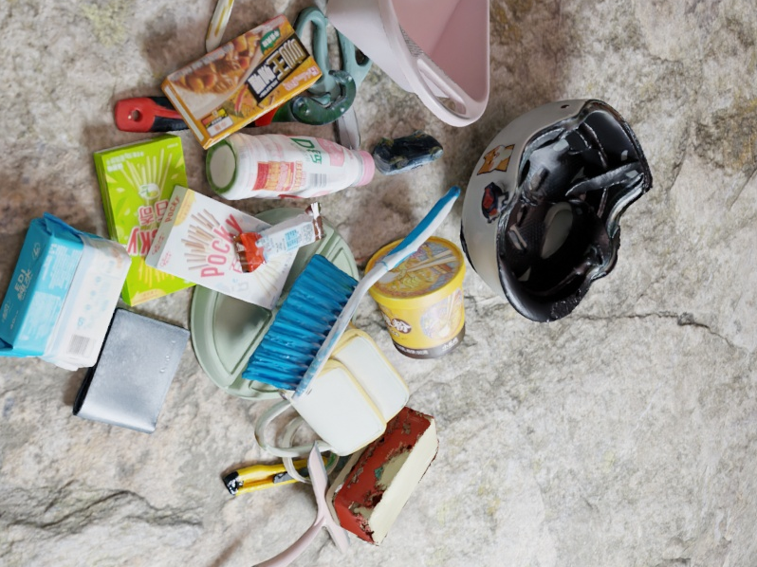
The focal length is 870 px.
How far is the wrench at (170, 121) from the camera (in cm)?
88.8
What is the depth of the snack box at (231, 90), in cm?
86.1
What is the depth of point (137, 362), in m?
0.897
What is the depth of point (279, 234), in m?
0.882
